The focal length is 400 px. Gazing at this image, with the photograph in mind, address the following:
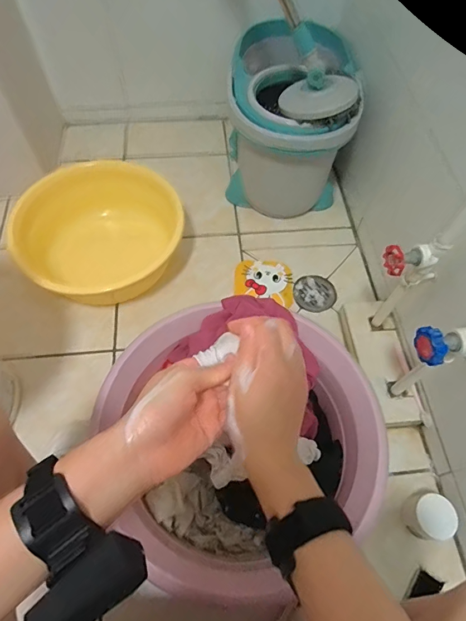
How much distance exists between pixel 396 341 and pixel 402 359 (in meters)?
0.049

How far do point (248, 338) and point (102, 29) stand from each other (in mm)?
1222

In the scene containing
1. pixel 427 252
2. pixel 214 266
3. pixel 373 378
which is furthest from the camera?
pixel 214 266

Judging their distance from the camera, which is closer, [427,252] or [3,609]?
[3,609]

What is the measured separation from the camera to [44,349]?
2.954 ft

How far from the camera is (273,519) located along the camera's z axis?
29.4cm

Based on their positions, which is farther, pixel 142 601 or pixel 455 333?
pixel 142 601

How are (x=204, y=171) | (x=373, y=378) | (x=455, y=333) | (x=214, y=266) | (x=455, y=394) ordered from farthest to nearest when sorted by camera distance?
(x=204, y=171) > (x=214, y=266) > (x=373, y=378) > (x=455, y=394) > (x=455, y=333)

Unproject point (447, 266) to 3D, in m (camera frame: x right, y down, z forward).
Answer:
(0.376, -0.077, 0.691)

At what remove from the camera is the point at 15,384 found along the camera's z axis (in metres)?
0.828

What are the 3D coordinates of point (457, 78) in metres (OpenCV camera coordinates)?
(0.406, -0.420, 0.716)

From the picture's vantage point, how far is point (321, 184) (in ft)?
3.408

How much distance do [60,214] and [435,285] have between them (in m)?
0.838

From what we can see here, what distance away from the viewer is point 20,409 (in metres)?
0.801

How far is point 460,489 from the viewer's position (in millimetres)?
685

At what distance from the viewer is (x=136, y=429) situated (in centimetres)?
27.7

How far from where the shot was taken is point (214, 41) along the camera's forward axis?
116.7 centimetres

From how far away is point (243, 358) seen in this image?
0.326 metres

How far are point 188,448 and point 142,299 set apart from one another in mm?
680

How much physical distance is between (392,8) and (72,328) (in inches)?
44.39

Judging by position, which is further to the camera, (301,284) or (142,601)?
(301,284)

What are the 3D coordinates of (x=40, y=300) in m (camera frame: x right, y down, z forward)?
(-0.457, -0.023, 0.938)

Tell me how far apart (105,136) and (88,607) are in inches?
51.15
